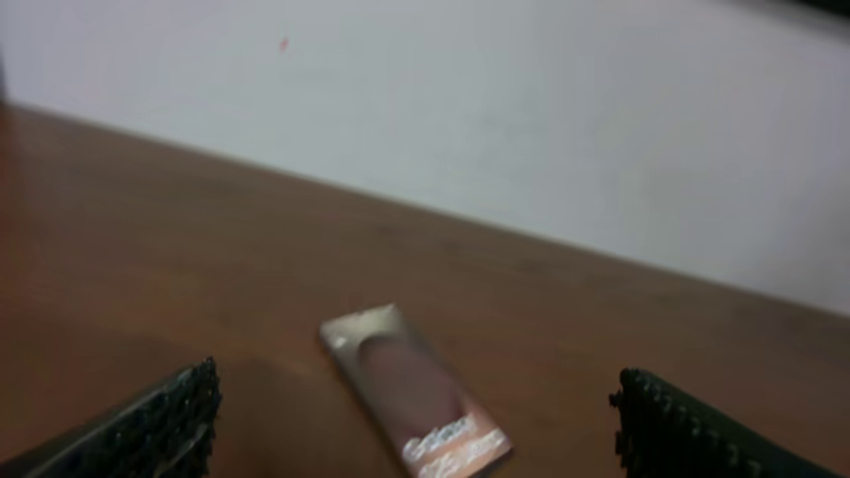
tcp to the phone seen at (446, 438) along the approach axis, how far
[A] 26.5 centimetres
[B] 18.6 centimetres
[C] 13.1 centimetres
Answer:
[C] 13.1 centimetres
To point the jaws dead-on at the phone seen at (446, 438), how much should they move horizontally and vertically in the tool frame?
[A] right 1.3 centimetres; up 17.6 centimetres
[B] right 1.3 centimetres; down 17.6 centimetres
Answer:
[B] right 1.3 centimetres; down 17.6 centimetres
